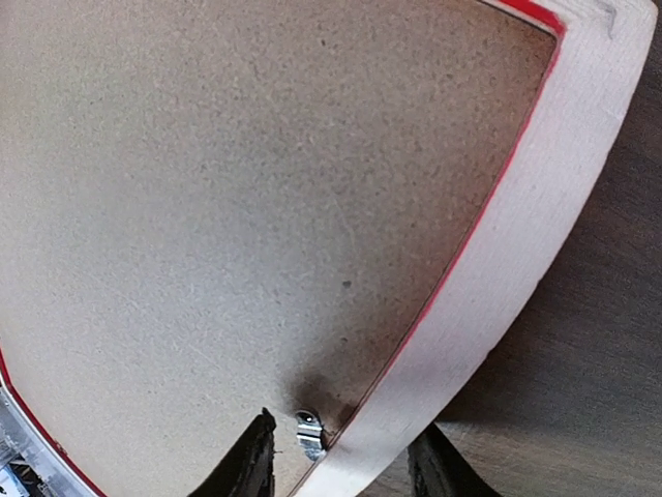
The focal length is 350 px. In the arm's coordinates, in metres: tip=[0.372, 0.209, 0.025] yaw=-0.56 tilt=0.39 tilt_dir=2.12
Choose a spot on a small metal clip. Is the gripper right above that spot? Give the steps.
Small metal clip: pixel (311, 432)
Spot straight below the gripper: (341, 434)
Error right in the image ≈ -0.009 m
Error up in the image ≈ -0.002 m
Image right, in the arm's axes = (cos(yaw), sin(yaw)) = (cos(-0.56), sin(-0.56)) = (0.847, -0.531)
Image up, in the arm's axes = (-sin(yaw), cos(yaw)) = (0.531, 0.847)
Move = error right * image right + error up * image up = -0.009 * (0.847, -0.531) + (-0.002) * (0.531, 0.847) = (-0.009, 0.003) m
Target = tip + move = (0.372, 0.209) + (-0.009, 0.003) = (0.363, 0.212) m
Length of the move = sqrt((-0.009)^2 + 0.003^2) = 0.009 m
Lined up (within 0.02 m)? 0.009 < 0.02, so yes
